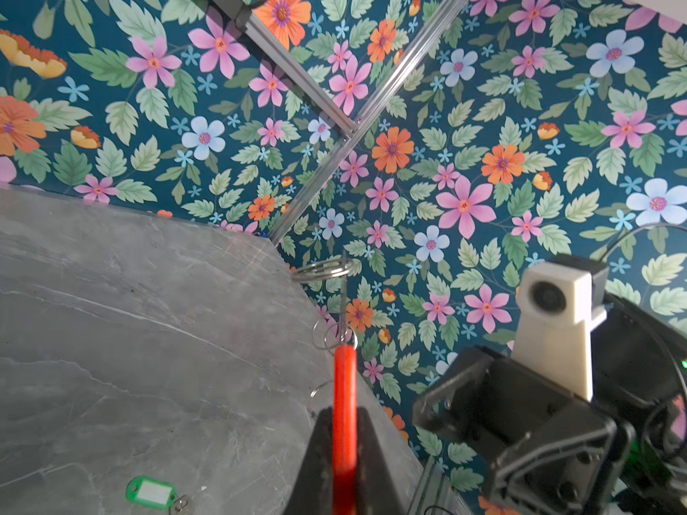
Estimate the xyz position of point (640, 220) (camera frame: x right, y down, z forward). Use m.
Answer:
(0.567, -0.066, 0.544)

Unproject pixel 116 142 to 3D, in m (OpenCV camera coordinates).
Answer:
(-0.394, -0.188, 0.506)

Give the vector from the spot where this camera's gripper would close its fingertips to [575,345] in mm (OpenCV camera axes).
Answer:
(145, 0, 85)

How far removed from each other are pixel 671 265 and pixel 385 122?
674 mm

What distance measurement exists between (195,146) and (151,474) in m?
0.532

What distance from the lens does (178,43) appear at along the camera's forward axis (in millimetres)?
471

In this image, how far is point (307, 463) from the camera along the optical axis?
67 millimetres

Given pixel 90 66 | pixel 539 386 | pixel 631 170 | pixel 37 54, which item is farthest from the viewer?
pixel 631 170

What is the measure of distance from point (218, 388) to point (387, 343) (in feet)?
1.509

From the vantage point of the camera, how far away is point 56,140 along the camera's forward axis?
0.453m

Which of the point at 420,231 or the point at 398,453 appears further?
the point at 420,231

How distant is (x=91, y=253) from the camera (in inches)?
17.52

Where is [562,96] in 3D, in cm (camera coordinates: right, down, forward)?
(47.0, -32.2, 61.5)

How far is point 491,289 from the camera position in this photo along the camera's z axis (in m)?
0.663

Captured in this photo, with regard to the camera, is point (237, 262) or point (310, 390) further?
point (237, 262)

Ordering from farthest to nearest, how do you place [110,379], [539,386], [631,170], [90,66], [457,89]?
1. [457,89]
2. [631,170]
3. [90,66]
4. [110,379]
5. [539,386]

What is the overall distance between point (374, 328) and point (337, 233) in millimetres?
282

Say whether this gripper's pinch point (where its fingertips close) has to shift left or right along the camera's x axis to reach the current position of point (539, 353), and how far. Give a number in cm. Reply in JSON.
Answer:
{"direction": "right", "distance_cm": 13.5}

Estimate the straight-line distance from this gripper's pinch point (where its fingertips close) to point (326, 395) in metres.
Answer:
0.538

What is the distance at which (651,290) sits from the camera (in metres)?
0.531

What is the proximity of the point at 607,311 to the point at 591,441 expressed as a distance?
12.1 cm

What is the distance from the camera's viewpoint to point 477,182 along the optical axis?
69.0 cm

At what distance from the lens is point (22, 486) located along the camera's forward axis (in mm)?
246

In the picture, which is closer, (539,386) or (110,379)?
(539,386)

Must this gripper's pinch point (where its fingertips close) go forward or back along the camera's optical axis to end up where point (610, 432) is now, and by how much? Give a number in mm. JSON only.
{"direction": "forward", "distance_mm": 56}

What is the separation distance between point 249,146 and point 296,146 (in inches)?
5.17

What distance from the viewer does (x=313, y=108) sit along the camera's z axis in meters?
0.718
